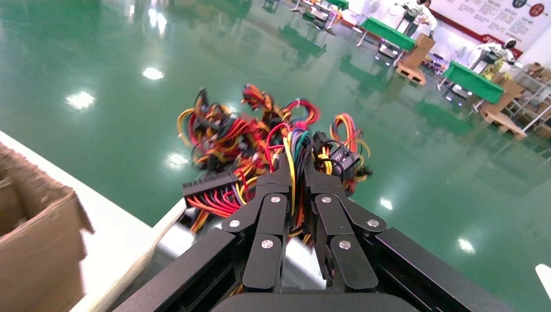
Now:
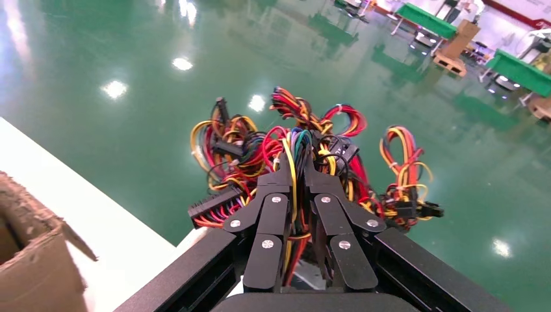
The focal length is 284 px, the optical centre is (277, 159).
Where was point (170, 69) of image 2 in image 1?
[141, 79]
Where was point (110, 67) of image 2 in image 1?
[79, 76]
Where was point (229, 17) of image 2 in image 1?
[200, 28]
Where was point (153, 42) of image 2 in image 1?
[124, 51]
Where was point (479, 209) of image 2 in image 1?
[440, 205]
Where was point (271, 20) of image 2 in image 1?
[242, 31]
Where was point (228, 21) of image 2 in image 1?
[200, 32]
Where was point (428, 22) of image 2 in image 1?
[390, 35]
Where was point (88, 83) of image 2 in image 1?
[56, 91]
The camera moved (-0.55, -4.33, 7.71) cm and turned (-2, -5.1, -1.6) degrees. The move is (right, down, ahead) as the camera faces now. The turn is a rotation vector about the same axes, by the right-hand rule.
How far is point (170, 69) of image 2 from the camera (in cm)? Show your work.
In image 1: (141, 79)
Lens distortion: small
With the camera's turn undone = (141, 79) rotated by (2, 5.1, 1.6) degrees = (172, 68)
Disparity in x = 172 − 170 = 2 px, too small to triangulate
Depth by eye ≈ 221.9 cm
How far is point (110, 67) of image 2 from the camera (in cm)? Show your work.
In image 1: (79, 76)
Lens distortion: small
With the camera's turn undone = (79, 76) rotated by (2, 5.1, 1.6) degrees = (115, 65)
Disparity in x = 115 − 110 = 5 px, too small to triangulate
Depth by eye ≈ 201.2 cm
